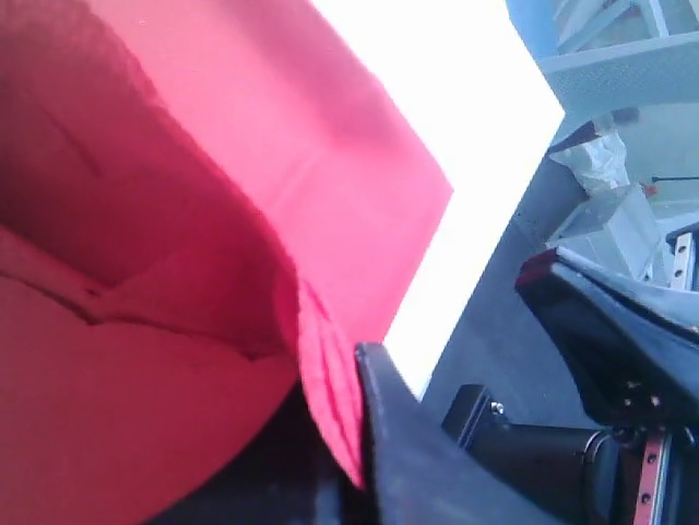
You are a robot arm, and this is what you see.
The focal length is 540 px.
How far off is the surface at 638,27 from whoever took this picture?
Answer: 155 centimeters
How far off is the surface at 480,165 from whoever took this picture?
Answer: 50 centimeters
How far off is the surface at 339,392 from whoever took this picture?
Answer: 9 centimeters
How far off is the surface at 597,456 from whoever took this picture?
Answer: 31 centimeters
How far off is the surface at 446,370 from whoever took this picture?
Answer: 151 centimeters
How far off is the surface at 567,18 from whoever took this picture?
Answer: 150 centimeters
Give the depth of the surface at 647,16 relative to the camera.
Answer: 152 centimeters
